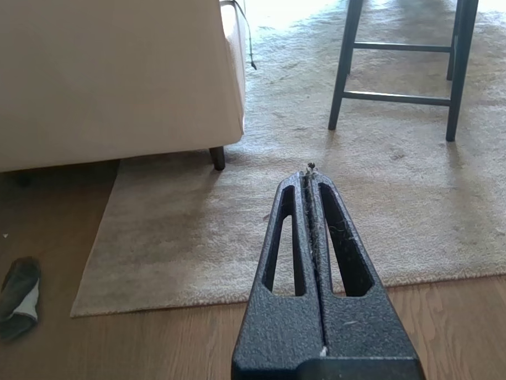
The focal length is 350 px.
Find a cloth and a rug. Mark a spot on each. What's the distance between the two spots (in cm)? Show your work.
Cloth: at (17, 296), depth: about 84.6 cm
Rug: at (418, 219), depth: about 92.1 cm
Gap across the image: about 100.6 cm
Depth gap = 92.1 - 84.6 = 7.5 cm
Total distance = sqrt(gap across the image^2 + depth gap^2) = sqrt(100.6^2 + 7.5^2) = 100.9 cm
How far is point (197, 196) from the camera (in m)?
1.047
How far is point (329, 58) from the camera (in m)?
1.504
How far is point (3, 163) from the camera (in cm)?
96.1
